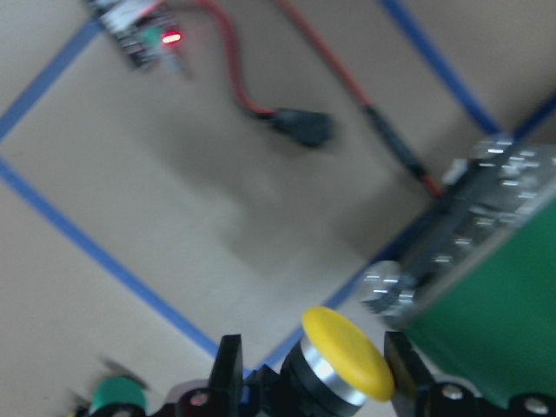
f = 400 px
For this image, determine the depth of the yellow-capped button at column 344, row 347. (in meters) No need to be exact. 0.13 meters.
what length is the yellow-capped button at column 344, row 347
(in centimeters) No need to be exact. 4 centimeters.
